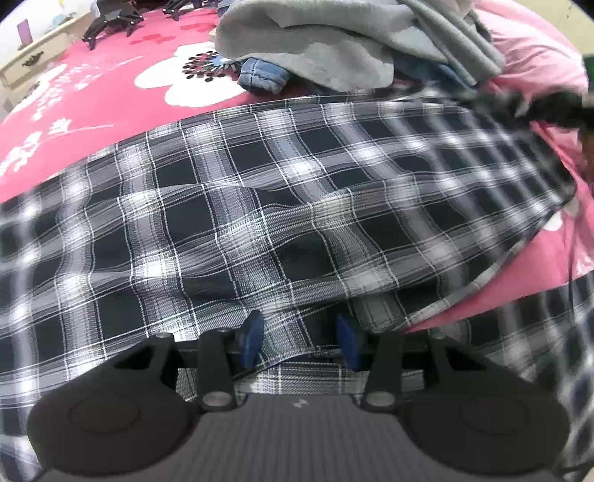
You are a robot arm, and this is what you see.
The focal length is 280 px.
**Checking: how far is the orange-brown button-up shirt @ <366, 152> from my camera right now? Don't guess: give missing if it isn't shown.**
missing

**Estimate how far from the lens pixel <306, 272> is.**
16.9 centimeters.

**How far do you reckon pixel <496, 151> is from the bed @ <93, 100>? Don't guess: give missing if it isn't shown.**
53.3 centimeters.

**How far into the scene is the plaid shirt @ <260, 208>, counting from the camera? Don't guess: give missing if it isn't shown.**
18.0 centimeters.

